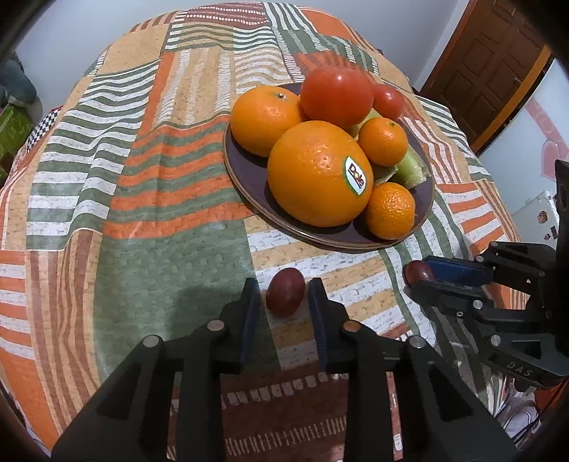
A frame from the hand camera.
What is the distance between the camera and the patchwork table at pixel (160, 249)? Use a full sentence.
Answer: Relative to the camera, the patchwork table at pixel (160, 249) sits at a depth of 12.8 cm.
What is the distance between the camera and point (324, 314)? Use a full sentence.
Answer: Relative to the camera, point (324, 314) sits at a depth of 8.6 cm.
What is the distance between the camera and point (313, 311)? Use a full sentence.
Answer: Relative to the camera, point (313, 311) sits at a depth of 9.5 cm.
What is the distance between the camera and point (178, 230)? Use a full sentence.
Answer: Relative to the camera, point (178, 230) sits at a depth of 13.6 cm.
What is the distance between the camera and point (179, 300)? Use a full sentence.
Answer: Relative to the camera, point (179, 300) sits at a depth of 11.6 cm.
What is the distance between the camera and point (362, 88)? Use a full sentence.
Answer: Relative to the camera, point (362, 88) sits at a depth of 11.3 cm.
